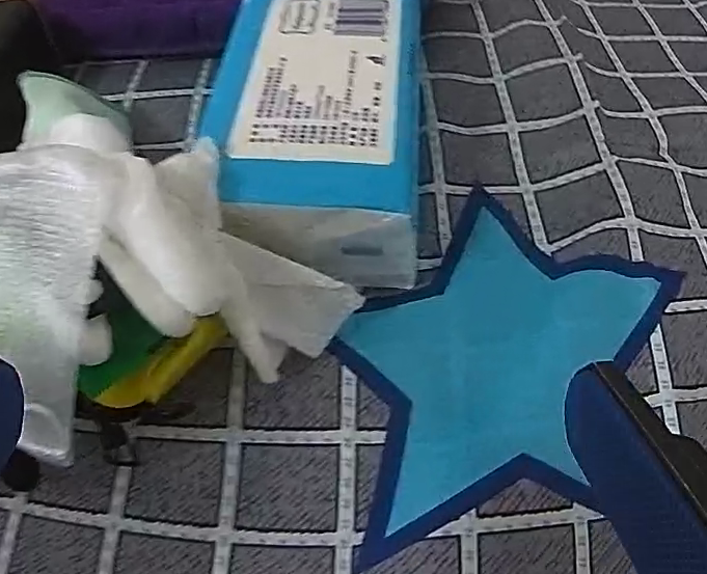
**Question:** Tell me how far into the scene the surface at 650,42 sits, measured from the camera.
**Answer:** 35.4 cm.

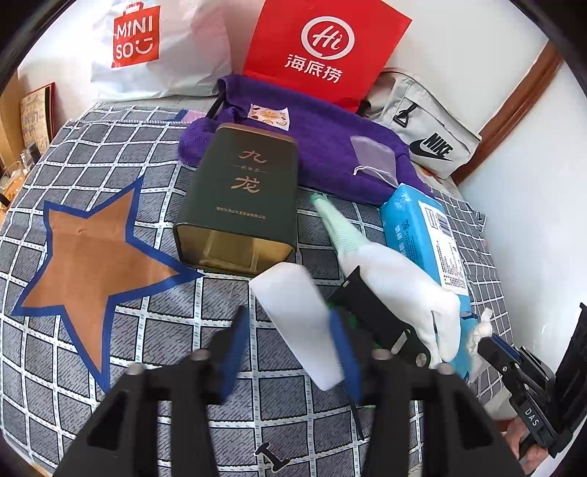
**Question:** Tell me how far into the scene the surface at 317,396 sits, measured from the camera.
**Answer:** 15.4 cm.

